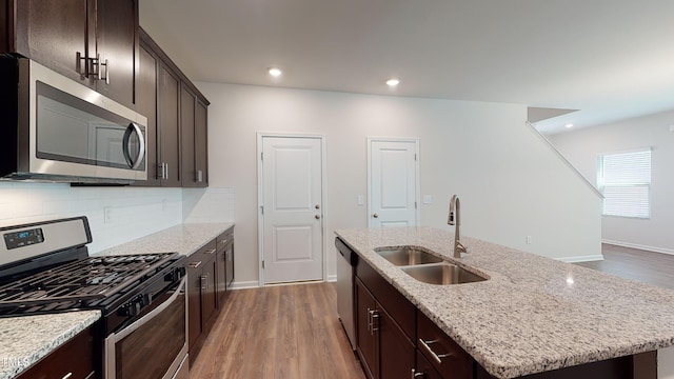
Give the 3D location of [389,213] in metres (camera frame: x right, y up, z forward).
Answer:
(0.74, -0.34, 3.96)

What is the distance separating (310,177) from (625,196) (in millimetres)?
6758

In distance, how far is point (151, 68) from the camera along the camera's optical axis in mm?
2051

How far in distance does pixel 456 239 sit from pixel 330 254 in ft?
7.73

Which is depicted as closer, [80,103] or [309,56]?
[80,103]

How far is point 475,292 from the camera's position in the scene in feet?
3.51

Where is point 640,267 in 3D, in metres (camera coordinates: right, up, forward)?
(4.68, -1.21, 4.29)

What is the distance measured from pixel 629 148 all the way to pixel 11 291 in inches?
340

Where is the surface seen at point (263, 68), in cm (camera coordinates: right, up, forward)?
(-81, 133, 307)

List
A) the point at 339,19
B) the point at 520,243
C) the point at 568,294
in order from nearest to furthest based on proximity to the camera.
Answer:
the point at 568,294 < the point at 339,19 < the point at 520,243

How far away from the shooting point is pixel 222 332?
2.46m

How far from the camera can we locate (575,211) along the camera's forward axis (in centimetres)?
464

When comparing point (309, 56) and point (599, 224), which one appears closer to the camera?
point (309, 56)

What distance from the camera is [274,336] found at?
7.84ft

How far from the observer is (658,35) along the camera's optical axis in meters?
2.47

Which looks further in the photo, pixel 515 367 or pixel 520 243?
pixel 520 243

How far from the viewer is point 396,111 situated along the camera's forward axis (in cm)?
403

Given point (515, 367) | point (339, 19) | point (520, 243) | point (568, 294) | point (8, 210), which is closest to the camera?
point (515, 367)

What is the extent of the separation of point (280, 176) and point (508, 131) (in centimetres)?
361

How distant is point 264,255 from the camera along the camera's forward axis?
358 centimetres

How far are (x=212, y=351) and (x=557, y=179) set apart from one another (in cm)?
537

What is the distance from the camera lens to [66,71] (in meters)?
1.06

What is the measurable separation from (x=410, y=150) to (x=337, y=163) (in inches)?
43.6
